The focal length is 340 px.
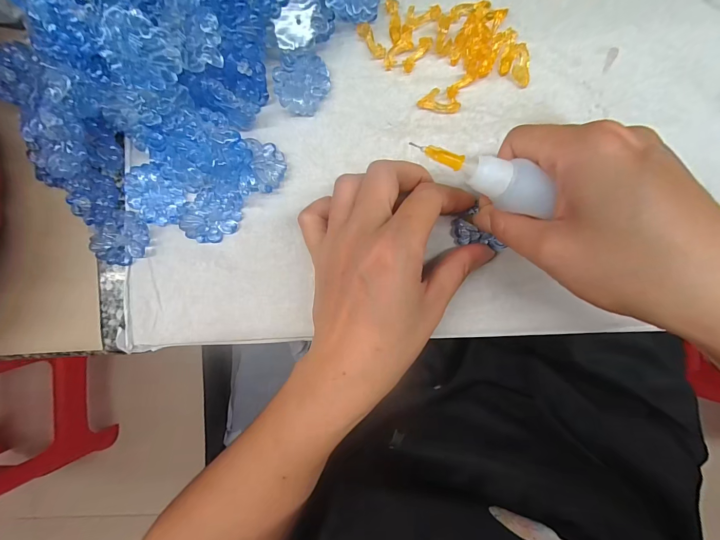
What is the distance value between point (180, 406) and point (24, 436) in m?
0.477

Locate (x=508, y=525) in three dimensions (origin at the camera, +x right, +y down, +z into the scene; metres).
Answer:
(0.083, 0.143, 0.187)

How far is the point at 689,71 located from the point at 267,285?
0.269 meters

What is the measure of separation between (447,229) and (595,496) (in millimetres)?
219

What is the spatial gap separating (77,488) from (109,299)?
1.140 metres

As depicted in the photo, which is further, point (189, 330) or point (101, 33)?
point (189, 330)

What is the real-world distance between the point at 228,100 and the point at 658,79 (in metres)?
0.240

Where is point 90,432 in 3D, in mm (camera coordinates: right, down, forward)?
(-734, 443, 913)

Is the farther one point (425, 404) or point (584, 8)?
point (425, 404)

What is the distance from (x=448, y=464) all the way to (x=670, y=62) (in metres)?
0.284

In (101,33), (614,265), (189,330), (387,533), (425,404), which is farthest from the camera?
(425,404)

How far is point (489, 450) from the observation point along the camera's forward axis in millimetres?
247

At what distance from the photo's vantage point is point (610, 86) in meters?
0.190

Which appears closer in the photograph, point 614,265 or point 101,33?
point 614,265

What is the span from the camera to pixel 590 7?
0.624ft

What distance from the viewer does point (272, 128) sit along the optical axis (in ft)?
0.669

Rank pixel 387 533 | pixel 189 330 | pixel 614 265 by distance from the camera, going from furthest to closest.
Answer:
1. pixel 189 330
2. pixel 387 533
3. pixel 614 265

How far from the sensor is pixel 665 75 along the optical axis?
187mm

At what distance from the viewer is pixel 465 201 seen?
0.577 ft

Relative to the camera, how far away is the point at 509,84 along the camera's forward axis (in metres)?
0.194

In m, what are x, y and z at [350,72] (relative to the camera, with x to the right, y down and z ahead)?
(-0.006, -0.118, 0.200)

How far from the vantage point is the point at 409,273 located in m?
0.147

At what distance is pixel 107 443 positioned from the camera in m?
0.967
